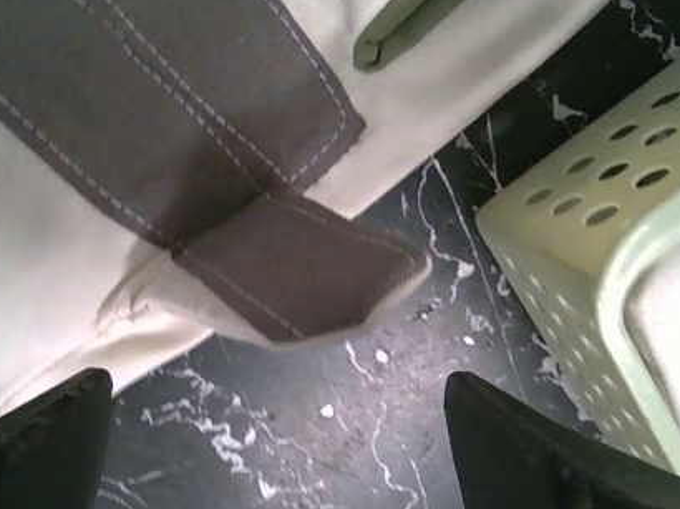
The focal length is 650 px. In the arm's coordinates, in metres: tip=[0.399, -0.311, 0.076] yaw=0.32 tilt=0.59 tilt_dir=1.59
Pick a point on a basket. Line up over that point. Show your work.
Basket: pixel (576, 231)
Where the gripper would land: (243, 304)
Error right in the image ≈ 0.073 m
Error up in the image ≈ 0.032 m
Image right, in the arm's axes = (cos(yaw), sin(yaw)) = (cos(0.32), sin(0.32)) = (0.949, 0.315)
Image up, in the arm's axes = (-sin(yaw), cos(yaw)) = (-0.315, 0.949)
Move = error right × image right + error up × image up = 0.073 × (0.949, 0.315) + 0.032 × (-0.315, 0.949) = (0.059, 0.053) m
New position = tip + move = (0.399, -0.311) + (0.059, 0.053) = (0.458, -0.258) m
Length of the move = √(0.059² + 0.053²) = 0.079 m
Already lined up (within 0.02 m)? 0.079 ≥ 0.02, so no
